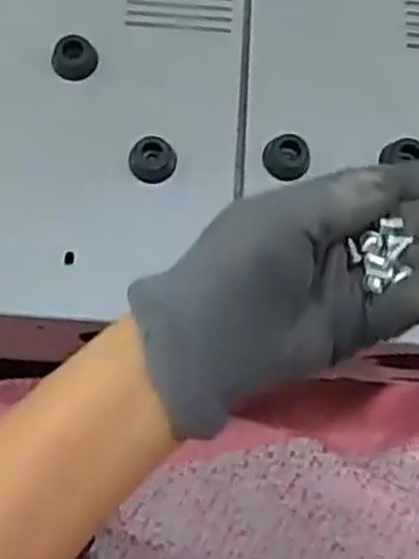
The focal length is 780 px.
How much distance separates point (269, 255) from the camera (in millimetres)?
299

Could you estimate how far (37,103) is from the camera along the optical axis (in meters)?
0.41

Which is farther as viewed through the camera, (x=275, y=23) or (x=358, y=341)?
(x=275, y=23)

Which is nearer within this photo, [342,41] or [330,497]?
[342,41]

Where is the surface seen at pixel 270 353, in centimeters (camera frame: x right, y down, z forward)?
(2.4, 2.8, 30.5)

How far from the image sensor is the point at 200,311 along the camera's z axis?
11.67 inches

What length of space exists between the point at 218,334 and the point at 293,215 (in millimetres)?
54

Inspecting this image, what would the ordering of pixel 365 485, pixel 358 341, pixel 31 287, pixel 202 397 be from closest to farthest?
pixel 202 397
pixel 358 341
pixel 31 287
pixel 365 485

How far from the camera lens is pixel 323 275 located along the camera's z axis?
1.079 feet

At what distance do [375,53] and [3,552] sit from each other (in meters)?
0.31

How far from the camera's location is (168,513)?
54.7 cm

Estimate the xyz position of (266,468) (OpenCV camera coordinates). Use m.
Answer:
(0.038, 0.126, 0.543)

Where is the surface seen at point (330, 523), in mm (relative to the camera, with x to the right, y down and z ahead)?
(78, 155, 525)

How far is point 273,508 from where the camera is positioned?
53.5cm

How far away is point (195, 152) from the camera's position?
16.36 inches

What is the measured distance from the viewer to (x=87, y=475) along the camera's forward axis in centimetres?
30.2

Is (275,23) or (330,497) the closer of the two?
(275,23)

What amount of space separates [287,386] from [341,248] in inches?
9.63

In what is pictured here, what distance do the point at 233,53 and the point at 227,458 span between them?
27.8cm

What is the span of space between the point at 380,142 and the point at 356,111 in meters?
0.02

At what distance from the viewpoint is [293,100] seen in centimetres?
42.3

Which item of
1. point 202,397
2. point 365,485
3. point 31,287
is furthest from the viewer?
point 365,485
